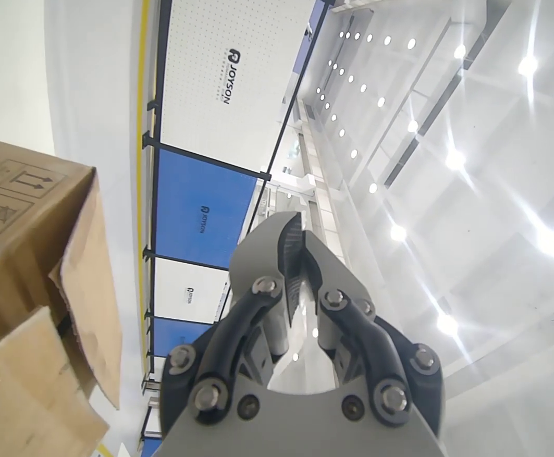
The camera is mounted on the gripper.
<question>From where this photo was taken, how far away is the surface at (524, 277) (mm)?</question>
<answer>Around 3990 millimetres.</answer>
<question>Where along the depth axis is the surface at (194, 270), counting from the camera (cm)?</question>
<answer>Around 339.0 centimetres.</answer>
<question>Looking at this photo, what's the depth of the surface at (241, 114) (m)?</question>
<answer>Around 2.164 metres.</answer>
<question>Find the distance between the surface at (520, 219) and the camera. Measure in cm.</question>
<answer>Around 422.2 centimetres.</answer>
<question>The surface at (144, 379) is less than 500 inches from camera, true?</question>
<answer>Yes.</answer>
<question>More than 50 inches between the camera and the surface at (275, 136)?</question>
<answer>Yes.</answer>
